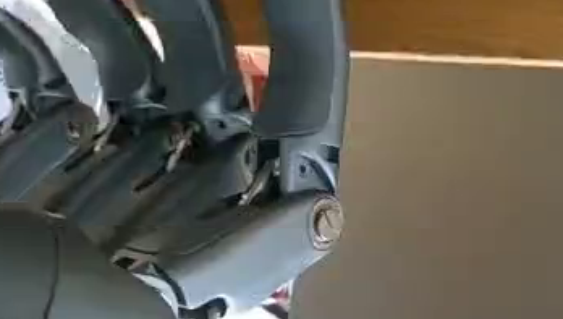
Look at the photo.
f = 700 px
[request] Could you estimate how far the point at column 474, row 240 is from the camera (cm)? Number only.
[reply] 26.4
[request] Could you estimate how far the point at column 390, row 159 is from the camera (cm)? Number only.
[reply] 28.6
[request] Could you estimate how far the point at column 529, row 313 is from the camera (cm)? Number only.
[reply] 24.8
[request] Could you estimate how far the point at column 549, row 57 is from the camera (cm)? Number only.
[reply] 14.8
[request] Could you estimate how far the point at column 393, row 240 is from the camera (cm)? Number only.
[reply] 26.8
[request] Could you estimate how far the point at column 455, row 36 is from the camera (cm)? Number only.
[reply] 15.3
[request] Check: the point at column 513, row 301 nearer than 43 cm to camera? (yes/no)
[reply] Yes.
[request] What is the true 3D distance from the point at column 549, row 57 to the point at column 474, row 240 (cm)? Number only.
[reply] 12.8
